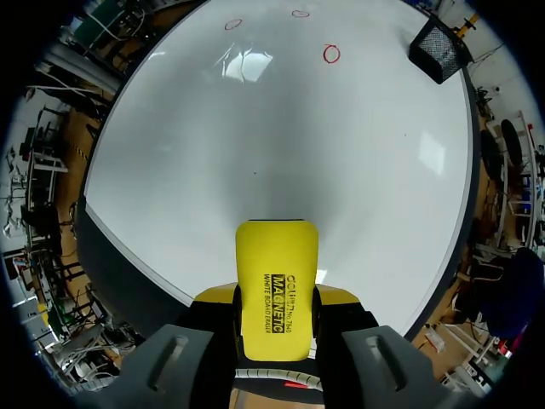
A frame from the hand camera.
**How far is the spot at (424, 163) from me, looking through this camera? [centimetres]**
15.6 cm

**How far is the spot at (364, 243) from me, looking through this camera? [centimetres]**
16.4 cm

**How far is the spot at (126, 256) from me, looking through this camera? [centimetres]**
18.2 cm

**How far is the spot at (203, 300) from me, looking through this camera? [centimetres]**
8.1 cm

